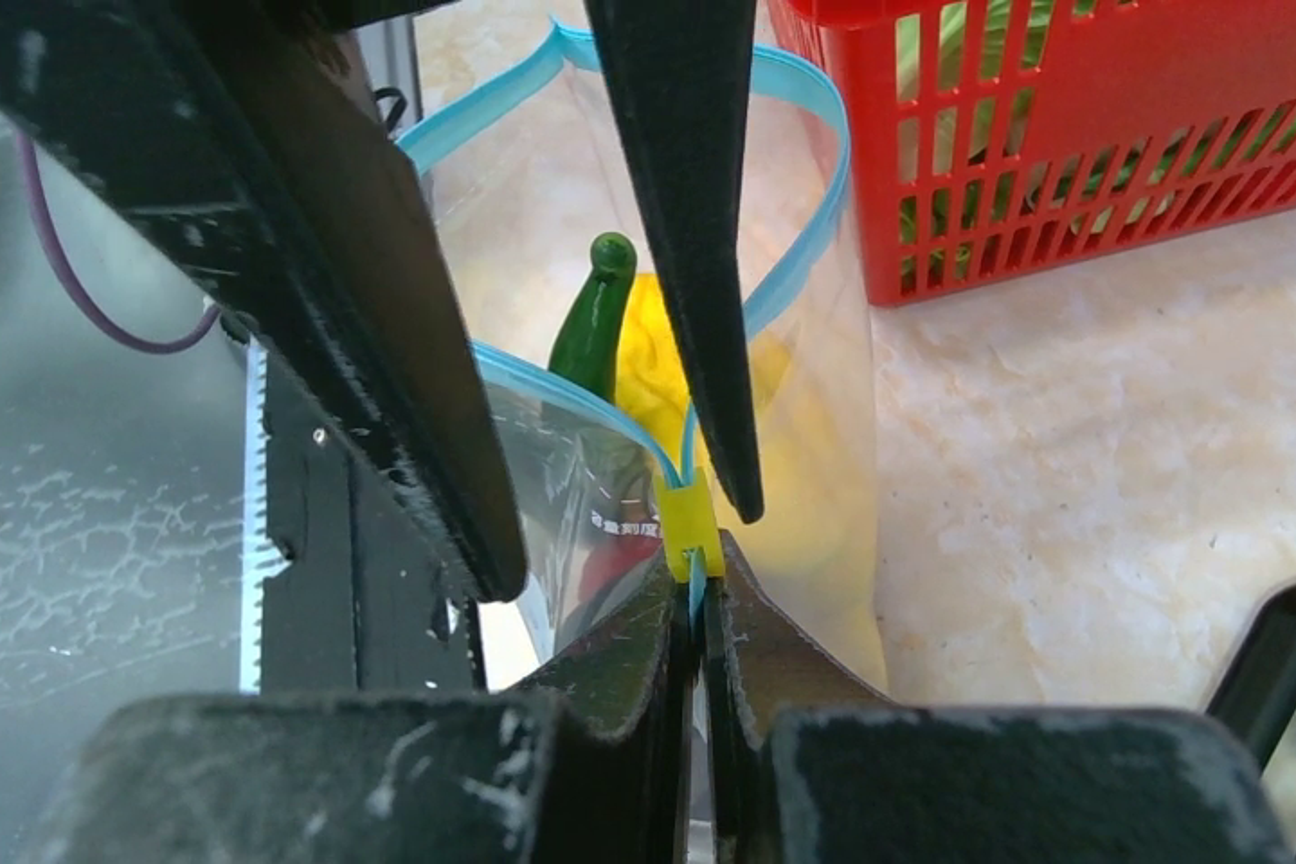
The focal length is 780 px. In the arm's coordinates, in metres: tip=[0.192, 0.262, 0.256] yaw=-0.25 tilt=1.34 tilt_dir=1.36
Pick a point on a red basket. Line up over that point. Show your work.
Red basket: pixel (1286, 103)
Spot straight below the gripper: (701, 544)
Gap right in the picture ≈ 0.236 m
Gap up in the picture ≈ 0.233 m
Picture right, in the arm's axes = (cos(yaw), sin(yaw)) = (cos(-0.25), sin(-0.25)) = (0.969, -0.247)
Picture up, in the arm's axes = (-sin(yaw), cos(yaw)) = (0.247, 0.969)
Move = gap right · picture right + gap up · picture up = 0.236 · (0.969, -0.247) + 0.233 · (0.247, 0.969) = (0.286, 0.167) m
New position = tip + move = (0.192, 0.262) + (0.286, 0.167) = (0.478, 0.429) m
Length of the move = √(0.286² + 0.167²) = 0.331 m
Already lined up (within 0.02 m)? 0.331 ≥ 0.02, so no
